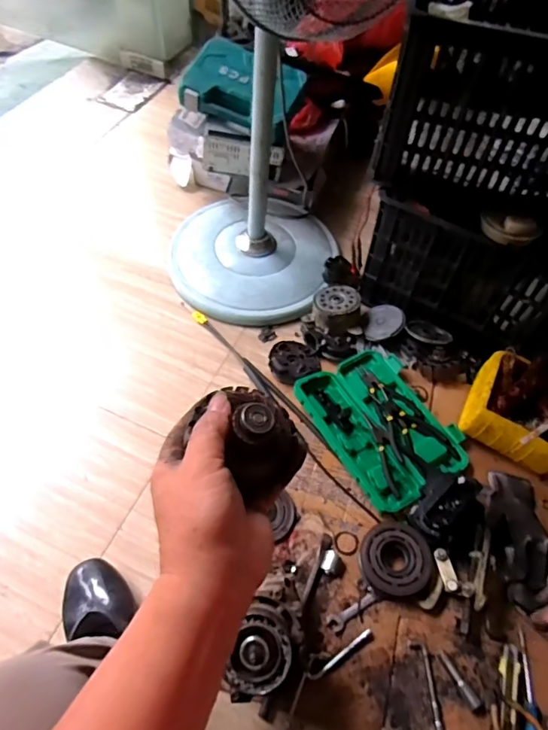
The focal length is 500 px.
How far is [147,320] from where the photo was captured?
1.110 meters

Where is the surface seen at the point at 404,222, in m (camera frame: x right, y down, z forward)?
(0.246, -0.268, 0.946)

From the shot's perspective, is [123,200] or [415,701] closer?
[415,701]

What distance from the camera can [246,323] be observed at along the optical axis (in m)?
1.094

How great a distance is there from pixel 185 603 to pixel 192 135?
3.988ft

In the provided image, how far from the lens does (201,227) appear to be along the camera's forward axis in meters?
1.225

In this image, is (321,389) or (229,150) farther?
(229,150)

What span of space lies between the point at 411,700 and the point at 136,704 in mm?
632

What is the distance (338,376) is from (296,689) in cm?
53.8

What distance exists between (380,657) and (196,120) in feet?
4.019

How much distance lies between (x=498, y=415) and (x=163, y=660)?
0.768 m

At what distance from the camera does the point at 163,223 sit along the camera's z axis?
4.121 feet

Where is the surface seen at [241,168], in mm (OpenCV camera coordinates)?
(-77, -463, 1188)

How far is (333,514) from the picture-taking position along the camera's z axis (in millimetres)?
869

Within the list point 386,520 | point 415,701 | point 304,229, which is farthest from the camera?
point 304,229

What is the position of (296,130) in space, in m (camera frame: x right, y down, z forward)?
(0.058, -0.596, 1.278)

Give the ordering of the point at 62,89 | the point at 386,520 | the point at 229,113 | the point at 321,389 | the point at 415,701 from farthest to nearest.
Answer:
1. the point at 62,89
2. the point at 229,113
3. the point at 321,389
4. the point at 386,520
5. the point at 415,701

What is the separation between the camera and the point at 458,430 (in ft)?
3.134

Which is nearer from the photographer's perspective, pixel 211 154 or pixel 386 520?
pixel 386 520

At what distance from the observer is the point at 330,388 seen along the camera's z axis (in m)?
0.996

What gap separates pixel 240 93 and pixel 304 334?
546 mm

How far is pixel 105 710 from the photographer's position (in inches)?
9.88

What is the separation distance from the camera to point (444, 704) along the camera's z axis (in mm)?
730
